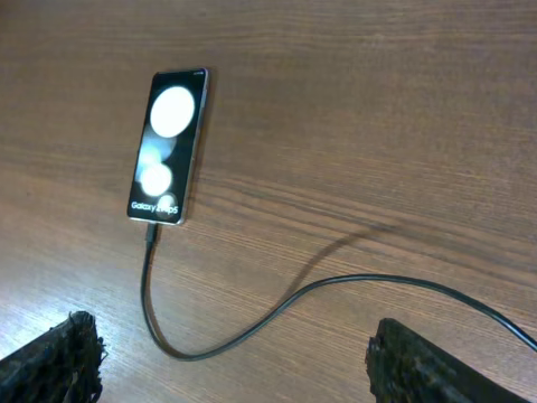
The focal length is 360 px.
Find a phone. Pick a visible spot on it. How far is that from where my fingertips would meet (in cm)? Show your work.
Where the fingertips would meet: pixel (237, 333), depth ≈ 9.5 cm
Phone: pixel (178, 91), depth ≈ 39.0 cm
Forward = object depth - fingertip depth = 39.0 - 9.5 = 29.5 cm
Right of the fingertips ≈ -6.4 cm
Down from the fingertips ≈ -15.2 cm
Straight-line distance = sqrt(forward^2 + right^2 + down^2) = sqrt(29.5^2 + (-6.4)^2 + (-15.2)^2) = 33.8 cm
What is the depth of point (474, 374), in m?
0.06
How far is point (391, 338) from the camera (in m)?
0.09
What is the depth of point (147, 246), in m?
0.38
